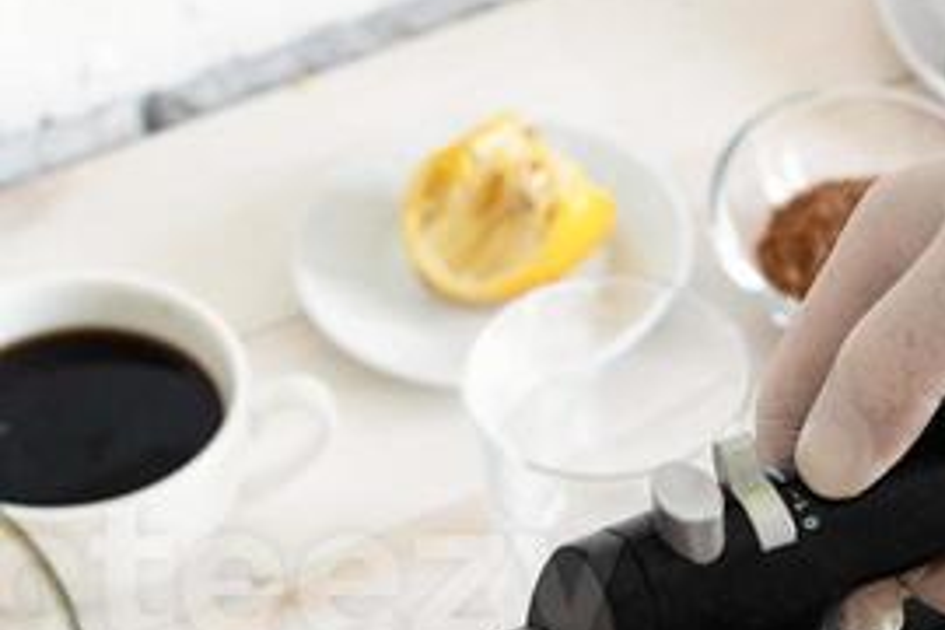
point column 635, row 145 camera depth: 1.51 metres
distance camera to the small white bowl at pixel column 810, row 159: 1.49 metres
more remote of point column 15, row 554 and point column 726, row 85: point column 726, row 85
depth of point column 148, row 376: 1.39 metres
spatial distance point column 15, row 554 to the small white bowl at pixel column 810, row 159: 0.29 metres
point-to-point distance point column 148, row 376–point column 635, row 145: 0.19 metres
